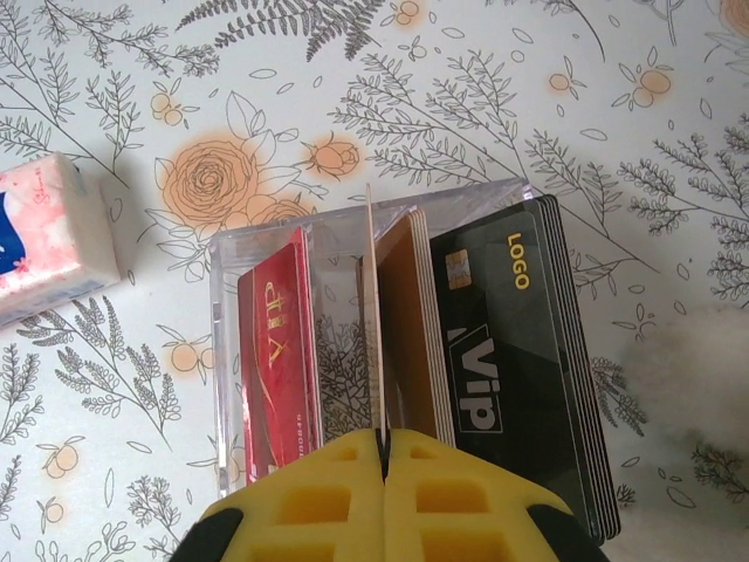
The gripper's vertical error to the tissue pack seen at x=55, y=237, expressed in its own frame, is 14 millimetres up.
Ignoring sideways offset, the black VIP card seen at x=508, y=369 is ahead of the fingertips along the tool axis by 33 millimetres.
To center on the black VIP card seen at x=508, y=369, the arm must translate right.
Along the tool axis, the tissue pack seen at x=55, y=237 sits beyond the tool tip by 93 millimetres.
